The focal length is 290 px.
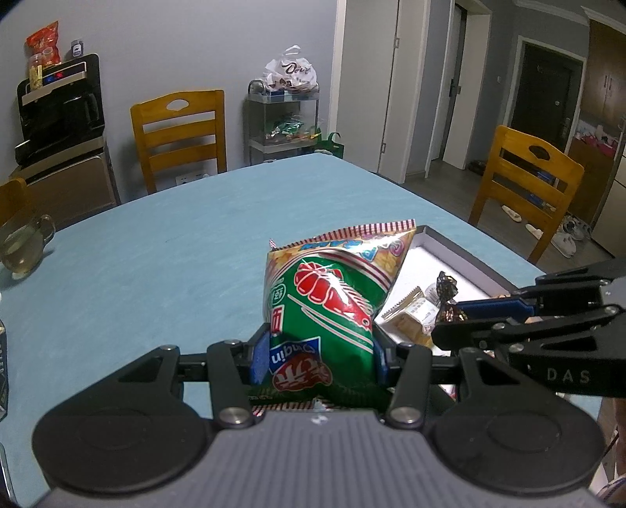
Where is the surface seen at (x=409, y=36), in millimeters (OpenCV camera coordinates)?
(770, -1822, 1765)

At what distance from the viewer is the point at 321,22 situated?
48.99 inches

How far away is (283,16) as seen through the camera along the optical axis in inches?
43.84

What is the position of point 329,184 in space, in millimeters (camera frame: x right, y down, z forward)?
(28, -150, 582)

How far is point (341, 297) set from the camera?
0.426 ft

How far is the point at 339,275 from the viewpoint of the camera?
0.140 m

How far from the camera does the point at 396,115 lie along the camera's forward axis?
89.01 inches

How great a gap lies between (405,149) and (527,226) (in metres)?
1.319

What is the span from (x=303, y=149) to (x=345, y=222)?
4.183 feet

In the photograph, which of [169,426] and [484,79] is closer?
[169,426]

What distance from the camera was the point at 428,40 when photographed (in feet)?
5.729

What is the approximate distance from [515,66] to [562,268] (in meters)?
2.833

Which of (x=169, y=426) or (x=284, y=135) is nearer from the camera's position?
(x=169, y=426)

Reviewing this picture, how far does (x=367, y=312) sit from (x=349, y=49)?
2.743m

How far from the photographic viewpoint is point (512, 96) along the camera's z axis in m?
2.762

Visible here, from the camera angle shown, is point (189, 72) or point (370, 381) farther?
point (189, 72)

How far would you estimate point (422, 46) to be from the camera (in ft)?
5.757
